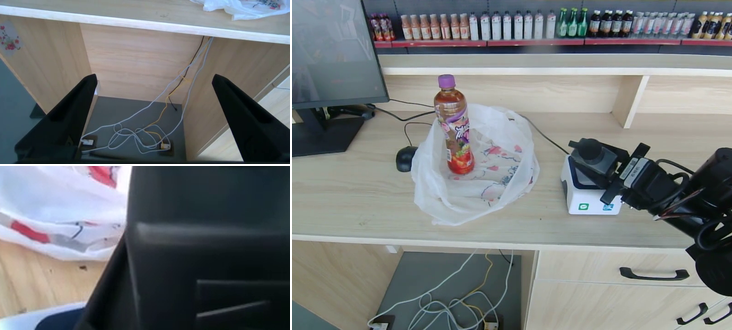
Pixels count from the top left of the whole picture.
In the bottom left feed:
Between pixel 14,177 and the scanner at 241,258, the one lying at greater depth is pixel 14,177.
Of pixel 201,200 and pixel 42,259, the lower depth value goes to pixel 201,200.
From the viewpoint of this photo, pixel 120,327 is 0.084 m away.
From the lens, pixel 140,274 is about 0.055 m away.
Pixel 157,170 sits 0.060 m from the camera.
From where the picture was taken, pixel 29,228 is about 0.239 m away.
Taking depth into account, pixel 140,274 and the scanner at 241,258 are 0.015 m apart.
